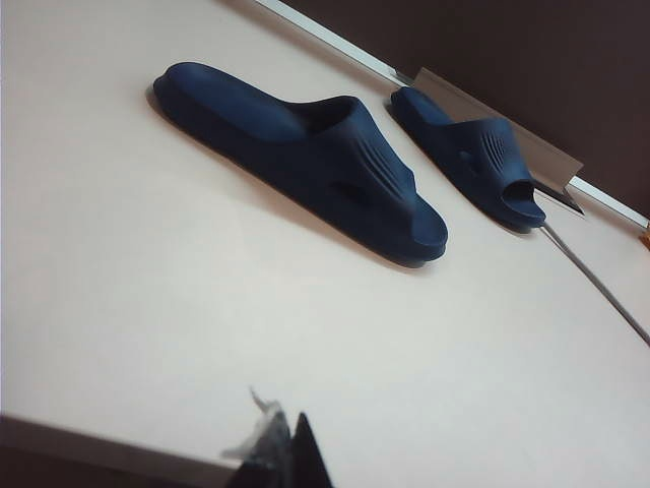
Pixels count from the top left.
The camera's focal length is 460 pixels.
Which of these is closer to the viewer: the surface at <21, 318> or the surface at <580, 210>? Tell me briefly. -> Going with the surface at <21, 318>.
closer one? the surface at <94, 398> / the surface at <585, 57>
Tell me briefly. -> Should be the surface at <94, 398>.
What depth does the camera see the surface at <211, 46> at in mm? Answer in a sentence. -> I'd estimate 510 mm.
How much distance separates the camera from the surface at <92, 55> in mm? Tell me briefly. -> 377 mm, roughly.
